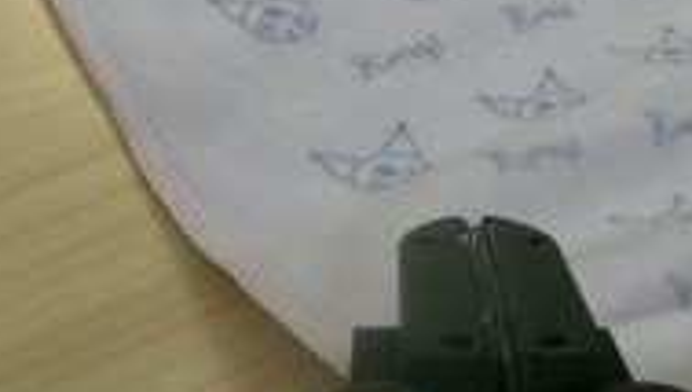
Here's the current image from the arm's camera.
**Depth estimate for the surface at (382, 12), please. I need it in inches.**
9

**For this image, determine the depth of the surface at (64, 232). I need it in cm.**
18

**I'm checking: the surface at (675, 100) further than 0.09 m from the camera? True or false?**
True.

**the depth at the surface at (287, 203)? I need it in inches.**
7

